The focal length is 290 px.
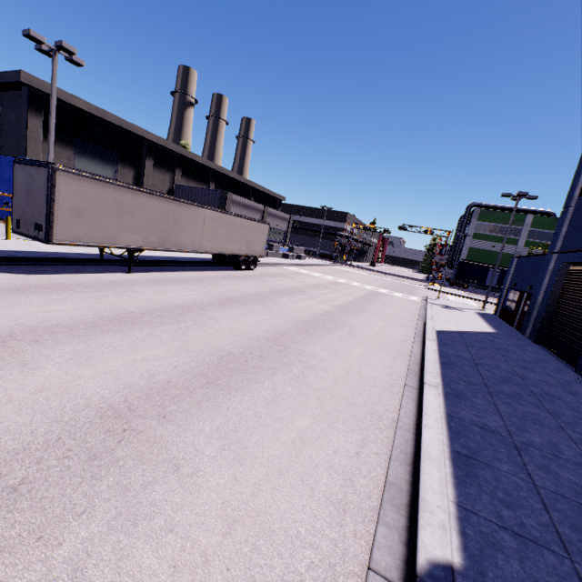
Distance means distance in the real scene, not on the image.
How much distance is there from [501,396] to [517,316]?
626 inches

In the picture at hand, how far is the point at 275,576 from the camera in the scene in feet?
8.99

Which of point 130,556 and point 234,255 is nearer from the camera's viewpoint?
point 130,556

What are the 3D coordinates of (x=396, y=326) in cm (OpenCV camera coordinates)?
(511, 170, 1416)

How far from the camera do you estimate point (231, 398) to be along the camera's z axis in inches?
214

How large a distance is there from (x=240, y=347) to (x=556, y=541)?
6.45 metres

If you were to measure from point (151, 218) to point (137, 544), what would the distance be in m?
13.8

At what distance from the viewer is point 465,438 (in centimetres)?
517

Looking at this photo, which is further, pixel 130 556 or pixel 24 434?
pixel 24 434

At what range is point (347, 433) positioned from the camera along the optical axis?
510 cm

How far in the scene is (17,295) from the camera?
8430 mm

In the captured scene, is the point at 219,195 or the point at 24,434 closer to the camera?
the point at 24,434

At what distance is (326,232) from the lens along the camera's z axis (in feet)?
212

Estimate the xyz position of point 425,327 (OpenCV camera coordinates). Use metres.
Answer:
(6.68, 1.84, 14.50)

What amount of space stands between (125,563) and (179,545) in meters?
0.46

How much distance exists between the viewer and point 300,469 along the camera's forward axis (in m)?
4.07

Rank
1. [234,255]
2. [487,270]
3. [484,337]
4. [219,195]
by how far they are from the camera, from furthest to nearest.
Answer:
1. [487,270]
2. [219,195]
3. [234,255]
4. [484,337]

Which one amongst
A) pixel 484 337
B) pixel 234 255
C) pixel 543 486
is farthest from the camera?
pixel 234 255

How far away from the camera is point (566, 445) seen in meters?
5.64

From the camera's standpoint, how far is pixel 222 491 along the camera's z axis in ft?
11.5

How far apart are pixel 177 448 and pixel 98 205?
37.4ft

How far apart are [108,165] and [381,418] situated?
3300cm

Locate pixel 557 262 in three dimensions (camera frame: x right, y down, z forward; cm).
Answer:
(1442, -155, 1572)
